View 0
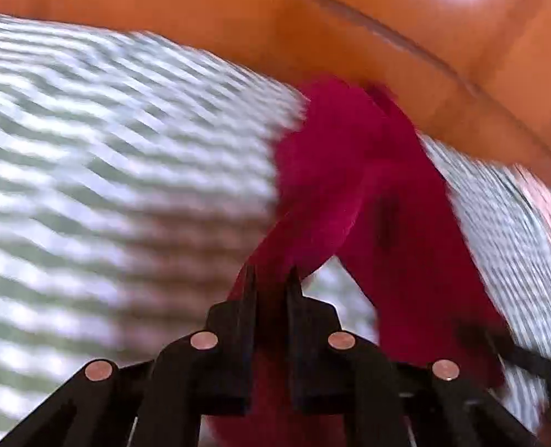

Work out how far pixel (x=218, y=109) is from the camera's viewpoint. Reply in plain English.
37.8 cm from the camera.
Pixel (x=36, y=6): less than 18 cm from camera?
No
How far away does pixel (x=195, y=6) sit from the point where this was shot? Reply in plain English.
Roughly 43.5 cm from the viewpoint.
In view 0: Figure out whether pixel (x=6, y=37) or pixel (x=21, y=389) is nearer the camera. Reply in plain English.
Pixel (x=21, y=389), I think.
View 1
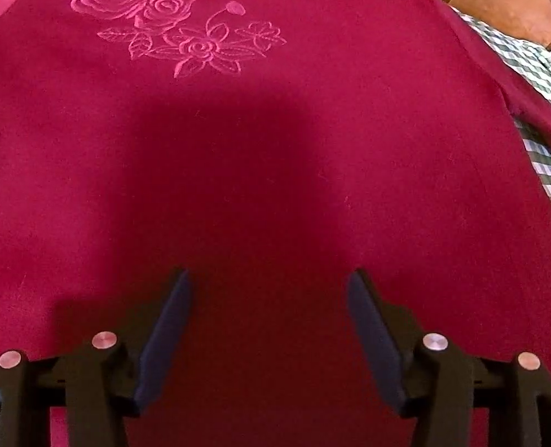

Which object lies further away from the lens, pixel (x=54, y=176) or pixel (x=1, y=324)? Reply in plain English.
Pixel (x=54, y=176) is deeper.
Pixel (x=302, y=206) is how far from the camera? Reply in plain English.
14.8 cm.
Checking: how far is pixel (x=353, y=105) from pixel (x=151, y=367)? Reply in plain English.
Looks like 16.6 cm.
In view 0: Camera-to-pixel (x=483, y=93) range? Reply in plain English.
59.4 cm or so.
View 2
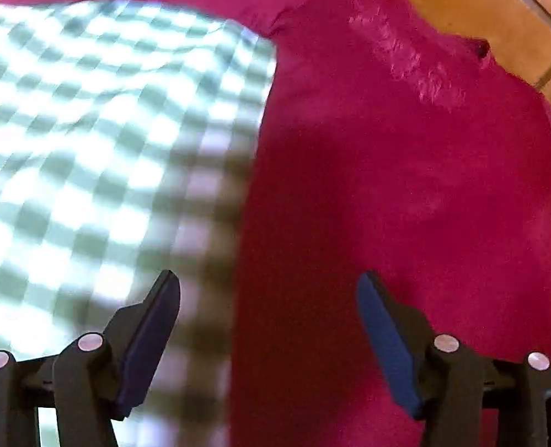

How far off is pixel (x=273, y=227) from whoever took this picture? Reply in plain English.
About 15.8 cm from the camera.
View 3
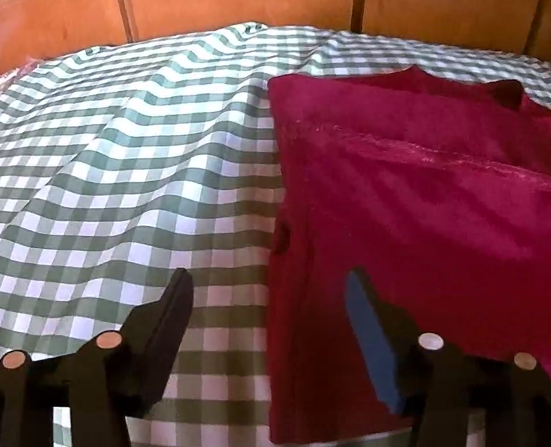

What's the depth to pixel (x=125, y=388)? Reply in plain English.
Estimated at 6.5 cm.
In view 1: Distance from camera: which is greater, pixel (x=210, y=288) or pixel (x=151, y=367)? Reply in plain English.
The more distant is pixel (x=210, y=288).
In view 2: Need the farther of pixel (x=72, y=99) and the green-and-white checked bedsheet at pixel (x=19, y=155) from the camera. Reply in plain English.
I think pixel (x=72, y=99).
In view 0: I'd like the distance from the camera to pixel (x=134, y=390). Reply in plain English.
6.6 cm or so.
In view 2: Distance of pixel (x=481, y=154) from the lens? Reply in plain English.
Around 23.3 cm.
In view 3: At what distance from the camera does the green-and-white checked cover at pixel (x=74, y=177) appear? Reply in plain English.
The depth is 26.3 cm.
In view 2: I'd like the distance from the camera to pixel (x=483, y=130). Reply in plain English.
Looks like 24.9 cm.
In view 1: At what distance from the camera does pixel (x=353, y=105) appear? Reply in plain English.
The camera is 18.2 cm from pixel (x=353, y=105).
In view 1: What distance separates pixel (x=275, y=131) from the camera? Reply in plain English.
15.9 cm or so.
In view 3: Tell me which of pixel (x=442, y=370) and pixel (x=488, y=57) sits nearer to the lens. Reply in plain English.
Going with pixel (x=442, y=370).
